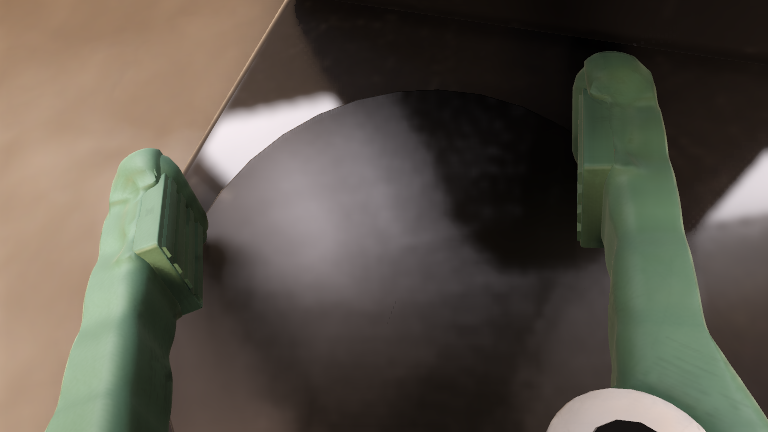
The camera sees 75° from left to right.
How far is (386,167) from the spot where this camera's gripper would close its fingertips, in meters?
0.016

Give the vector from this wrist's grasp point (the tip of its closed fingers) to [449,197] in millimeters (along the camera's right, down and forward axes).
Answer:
(21, 13, 7)

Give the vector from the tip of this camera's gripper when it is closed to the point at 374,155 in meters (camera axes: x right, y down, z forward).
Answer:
(0.000, 0.000, 0.018)

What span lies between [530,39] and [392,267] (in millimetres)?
88

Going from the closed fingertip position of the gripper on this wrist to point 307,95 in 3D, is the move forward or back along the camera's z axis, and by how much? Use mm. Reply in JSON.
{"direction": "forward", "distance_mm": 37}

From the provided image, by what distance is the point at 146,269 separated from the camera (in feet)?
0.346

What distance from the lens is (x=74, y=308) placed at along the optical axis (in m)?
0.198

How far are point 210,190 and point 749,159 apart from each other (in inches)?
6.09

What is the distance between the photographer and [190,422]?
13.0 centimetres

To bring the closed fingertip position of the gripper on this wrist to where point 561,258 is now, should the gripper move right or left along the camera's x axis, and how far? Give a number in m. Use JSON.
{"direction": "right", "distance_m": 0.048}

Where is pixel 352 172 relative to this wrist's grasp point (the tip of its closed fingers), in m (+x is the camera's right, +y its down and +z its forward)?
(-0.006, 0.005, 0.017)

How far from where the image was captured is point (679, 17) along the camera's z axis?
0.431ft

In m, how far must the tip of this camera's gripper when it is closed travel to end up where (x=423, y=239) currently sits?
0.028

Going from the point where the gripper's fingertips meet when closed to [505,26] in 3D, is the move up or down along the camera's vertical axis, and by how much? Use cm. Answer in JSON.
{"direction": "up", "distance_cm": 4.5}

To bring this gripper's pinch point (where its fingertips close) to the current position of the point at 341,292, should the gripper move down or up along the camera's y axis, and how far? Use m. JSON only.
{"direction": "down", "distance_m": 0.038}

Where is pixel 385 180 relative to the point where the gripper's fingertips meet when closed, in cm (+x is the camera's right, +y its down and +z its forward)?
(0.3, 0.7, 1.3)

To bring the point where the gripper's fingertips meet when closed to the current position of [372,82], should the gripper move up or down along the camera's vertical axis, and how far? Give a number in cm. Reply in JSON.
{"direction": "up", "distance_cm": 2.7}

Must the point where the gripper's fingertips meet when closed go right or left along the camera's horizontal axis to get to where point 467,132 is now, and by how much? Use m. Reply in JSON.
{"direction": "right", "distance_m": 0.028}

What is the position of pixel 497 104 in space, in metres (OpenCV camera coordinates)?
(0.034, -0.033, 0.151)

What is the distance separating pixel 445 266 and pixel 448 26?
0.087m
